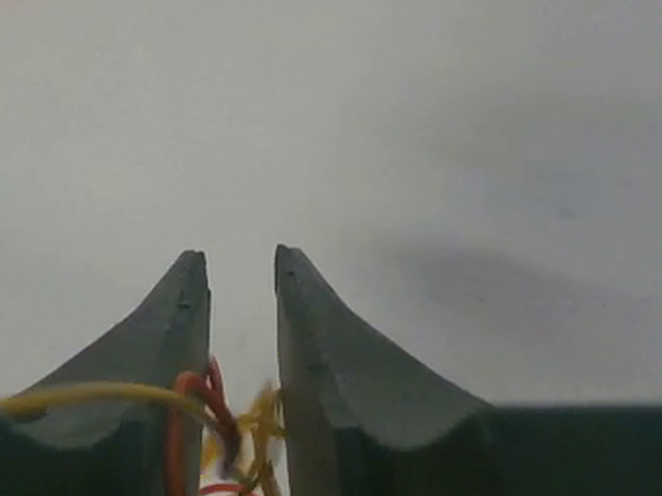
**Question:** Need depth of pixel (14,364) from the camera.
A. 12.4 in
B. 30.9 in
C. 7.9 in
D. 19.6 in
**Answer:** A.

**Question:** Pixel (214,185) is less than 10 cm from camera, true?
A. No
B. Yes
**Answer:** A.

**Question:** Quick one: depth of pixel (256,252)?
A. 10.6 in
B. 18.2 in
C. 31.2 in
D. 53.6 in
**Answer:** A.

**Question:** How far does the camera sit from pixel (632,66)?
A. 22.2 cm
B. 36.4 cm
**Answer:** A.

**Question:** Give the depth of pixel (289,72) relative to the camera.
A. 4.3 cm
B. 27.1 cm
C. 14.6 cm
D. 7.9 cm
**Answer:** B.

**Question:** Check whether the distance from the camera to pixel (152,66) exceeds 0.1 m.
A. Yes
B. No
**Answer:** A.

